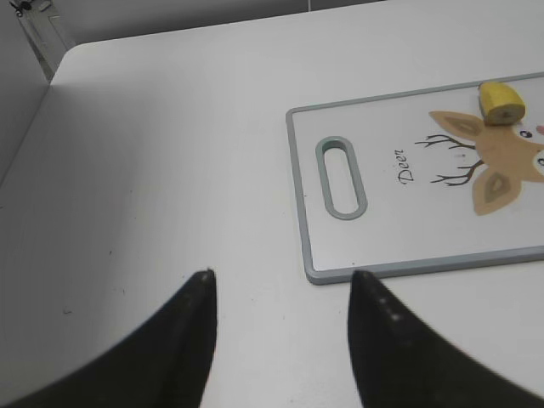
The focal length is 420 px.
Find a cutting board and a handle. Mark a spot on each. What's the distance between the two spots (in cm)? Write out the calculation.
Cutting board: at (446, 195), depth ≈ 39.2 cm
Handle: at (335, 142), depth ≈ 45.4 cm
Gap across the image ≈ 11.0 cm
Depth gap = 45.4 − 39.2 = 6.2 cm
Straight-line distance = √(gap across the image² + depth gap²) = √(11.0² + 6.2²) = 12.6 cm
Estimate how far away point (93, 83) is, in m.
0.587
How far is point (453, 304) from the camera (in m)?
0.333
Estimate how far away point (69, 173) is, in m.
0.477
